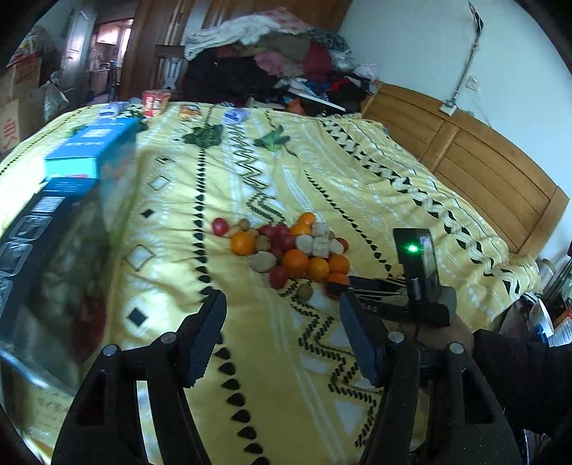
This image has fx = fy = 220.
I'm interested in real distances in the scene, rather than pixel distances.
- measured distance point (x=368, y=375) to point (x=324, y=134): 111.6cm
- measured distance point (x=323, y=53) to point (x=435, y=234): 152.9cm
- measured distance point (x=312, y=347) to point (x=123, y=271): 25.4cm
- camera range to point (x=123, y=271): 22.7cm
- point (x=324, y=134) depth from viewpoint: 101.0cm
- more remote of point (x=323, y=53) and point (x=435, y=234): point (x=323, y=53)
